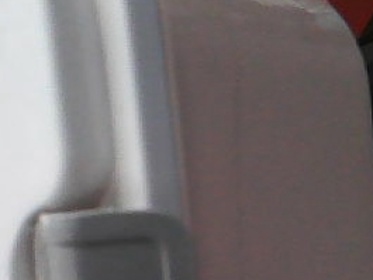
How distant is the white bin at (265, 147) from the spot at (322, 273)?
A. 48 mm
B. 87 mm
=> A. 48 mm
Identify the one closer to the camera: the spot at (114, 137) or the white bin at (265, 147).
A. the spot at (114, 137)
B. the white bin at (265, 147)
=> A. the spot at (114, 137)
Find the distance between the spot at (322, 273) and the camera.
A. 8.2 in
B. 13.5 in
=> A. 8.2 in
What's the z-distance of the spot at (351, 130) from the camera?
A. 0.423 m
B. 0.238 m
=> B. 0.238 m
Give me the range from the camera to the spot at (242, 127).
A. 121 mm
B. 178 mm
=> B. 178 mm
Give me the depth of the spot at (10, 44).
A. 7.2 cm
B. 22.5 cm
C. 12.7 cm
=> C. 12.7 cm
